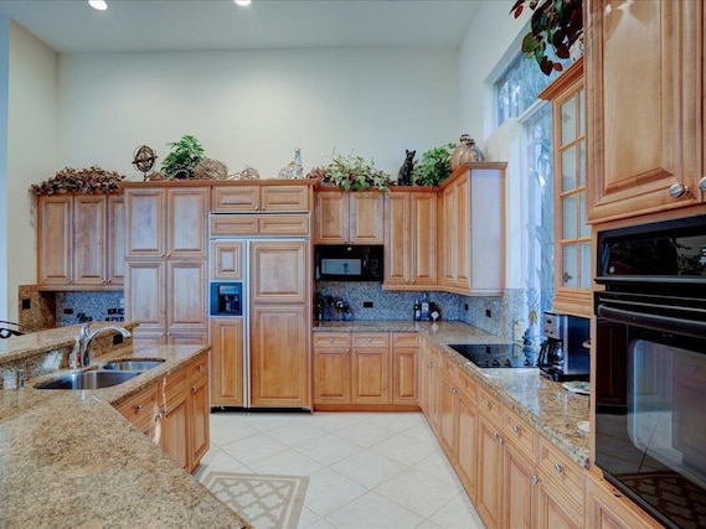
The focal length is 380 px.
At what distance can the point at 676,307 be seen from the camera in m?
0.82

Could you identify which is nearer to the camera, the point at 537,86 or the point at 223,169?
the point at 537,86

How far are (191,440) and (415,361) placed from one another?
219 cm

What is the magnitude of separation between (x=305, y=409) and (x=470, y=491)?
2.04 meters

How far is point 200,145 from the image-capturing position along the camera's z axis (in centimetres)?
439

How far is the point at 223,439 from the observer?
3317 millimetres

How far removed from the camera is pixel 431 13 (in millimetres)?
3888

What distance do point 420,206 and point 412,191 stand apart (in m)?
0.18

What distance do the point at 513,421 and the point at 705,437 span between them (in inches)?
39.8

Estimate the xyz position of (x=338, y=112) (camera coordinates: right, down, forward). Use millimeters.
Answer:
(-182, -1854, 4573)

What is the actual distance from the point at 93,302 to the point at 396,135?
422 centimetres

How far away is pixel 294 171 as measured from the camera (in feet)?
13.6

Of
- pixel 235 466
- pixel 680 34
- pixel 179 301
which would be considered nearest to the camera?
pixel 680 34

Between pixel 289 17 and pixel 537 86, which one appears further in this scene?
pixel 289 17

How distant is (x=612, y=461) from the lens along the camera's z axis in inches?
41.3

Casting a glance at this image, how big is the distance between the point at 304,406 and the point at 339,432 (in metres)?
0.56

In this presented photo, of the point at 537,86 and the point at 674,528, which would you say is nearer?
the point at 674,528

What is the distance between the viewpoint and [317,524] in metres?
2.22

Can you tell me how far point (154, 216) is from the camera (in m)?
3.99

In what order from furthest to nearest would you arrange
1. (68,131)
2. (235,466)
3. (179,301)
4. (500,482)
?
(68,131)
(179,301)
(235,466)
(500,482)

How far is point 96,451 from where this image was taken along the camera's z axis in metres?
1.16

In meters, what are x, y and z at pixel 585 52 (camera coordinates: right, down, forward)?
(0.73, -0.66, 1.18)

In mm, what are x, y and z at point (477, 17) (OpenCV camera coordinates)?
(1273, -2536, 3880)
